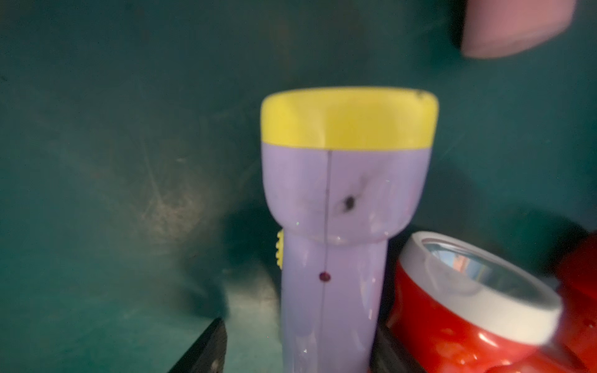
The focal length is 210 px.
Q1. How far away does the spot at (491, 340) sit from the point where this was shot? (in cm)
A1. The depth is 6.4 cm.

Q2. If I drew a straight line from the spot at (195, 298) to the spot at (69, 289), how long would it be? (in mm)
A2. About 51 mm.

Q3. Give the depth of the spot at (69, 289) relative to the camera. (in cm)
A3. The camera is 8.8 cm from the spot at (69, 289).

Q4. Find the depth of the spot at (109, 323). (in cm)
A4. I'd say 9.5 cm.

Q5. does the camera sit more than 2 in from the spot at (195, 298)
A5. yes

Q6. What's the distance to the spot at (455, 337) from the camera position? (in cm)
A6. The depth is 6.8 cm.

